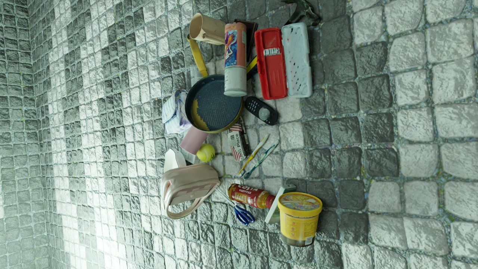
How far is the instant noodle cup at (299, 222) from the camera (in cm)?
93.6
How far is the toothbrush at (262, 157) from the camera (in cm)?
107.6
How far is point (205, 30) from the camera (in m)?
1.08
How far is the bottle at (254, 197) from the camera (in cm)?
108.0
